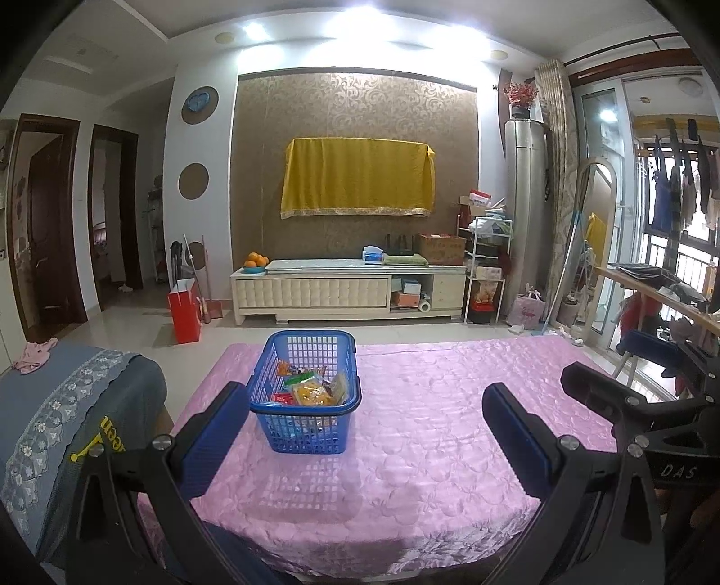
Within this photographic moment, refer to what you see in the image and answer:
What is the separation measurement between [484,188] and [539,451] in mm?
2497

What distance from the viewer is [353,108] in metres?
1.815

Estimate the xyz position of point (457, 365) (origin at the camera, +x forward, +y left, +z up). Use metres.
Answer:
(0.703, -0.252, -0.169)

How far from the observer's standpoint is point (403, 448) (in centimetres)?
43.7

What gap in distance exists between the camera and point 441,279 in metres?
1.974

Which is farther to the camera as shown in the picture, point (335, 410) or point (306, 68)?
point (306, 68)

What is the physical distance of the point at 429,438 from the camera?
0.460 m

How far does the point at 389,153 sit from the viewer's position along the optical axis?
6.217 feet

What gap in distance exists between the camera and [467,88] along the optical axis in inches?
71.02

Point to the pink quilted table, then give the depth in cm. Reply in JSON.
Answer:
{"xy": [450, 432], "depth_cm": 47.0}

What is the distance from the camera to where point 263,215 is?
6.666 feet

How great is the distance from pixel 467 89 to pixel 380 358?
8.186 ft

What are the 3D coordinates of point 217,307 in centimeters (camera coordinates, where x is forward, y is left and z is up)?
(208.5, 123.8, -3.7)

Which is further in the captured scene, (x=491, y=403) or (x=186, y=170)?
(x=186, y=170)

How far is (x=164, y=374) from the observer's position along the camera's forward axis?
123.4cm

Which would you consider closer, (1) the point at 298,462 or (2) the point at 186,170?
(1) the point at 298,462

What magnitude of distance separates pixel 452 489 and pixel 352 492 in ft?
0.512

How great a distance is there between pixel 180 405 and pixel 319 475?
1.079 m
